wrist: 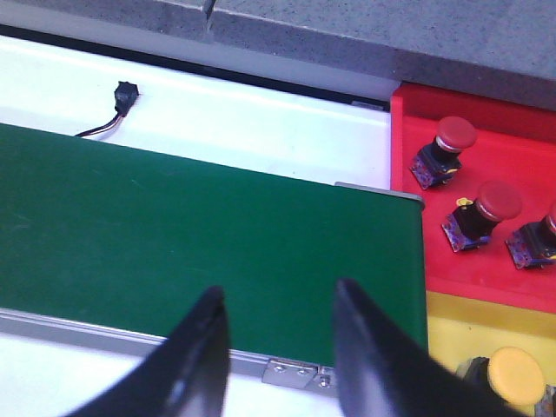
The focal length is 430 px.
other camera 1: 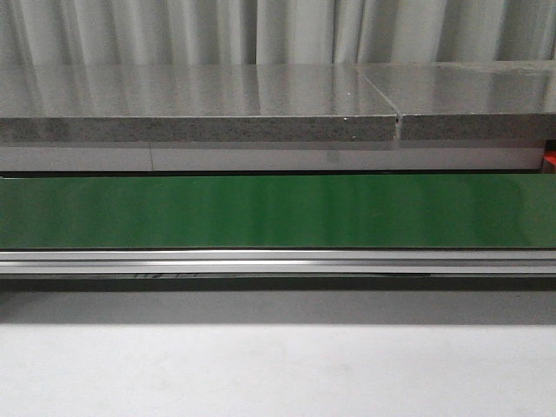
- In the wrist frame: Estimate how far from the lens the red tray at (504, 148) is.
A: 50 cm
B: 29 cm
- A
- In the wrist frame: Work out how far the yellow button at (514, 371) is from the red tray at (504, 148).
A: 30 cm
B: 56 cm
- A
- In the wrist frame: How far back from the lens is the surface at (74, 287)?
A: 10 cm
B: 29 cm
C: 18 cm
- B
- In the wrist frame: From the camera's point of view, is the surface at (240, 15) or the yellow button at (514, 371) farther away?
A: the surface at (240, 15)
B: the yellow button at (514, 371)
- A
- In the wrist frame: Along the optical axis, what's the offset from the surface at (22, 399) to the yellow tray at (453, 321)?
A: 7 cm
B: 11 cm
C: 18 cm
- A
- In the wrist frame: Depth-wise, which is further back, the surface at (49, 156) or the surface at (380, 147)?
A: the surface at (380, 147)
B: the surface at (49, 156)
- A
